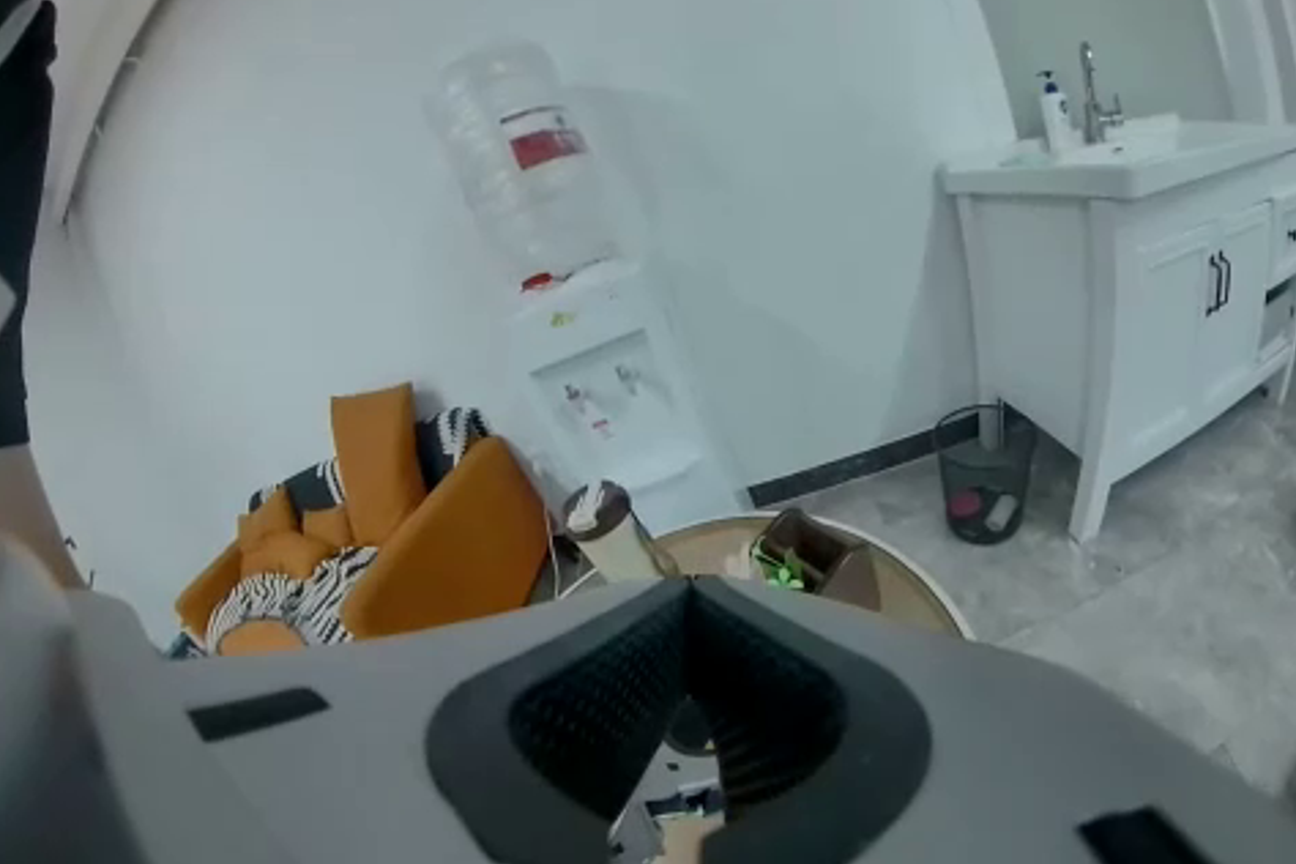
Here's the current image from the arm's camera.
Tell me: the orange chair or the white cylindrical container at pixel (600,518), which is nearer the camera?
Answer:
The white cylindrical container.
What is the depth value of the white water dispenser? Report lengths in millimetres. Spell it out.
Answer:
Seven hundred fifty-three millimetres.
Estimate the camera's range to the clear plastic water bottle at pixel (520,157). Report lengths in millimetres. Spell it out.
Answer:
Six hundred forty-two millimetres.
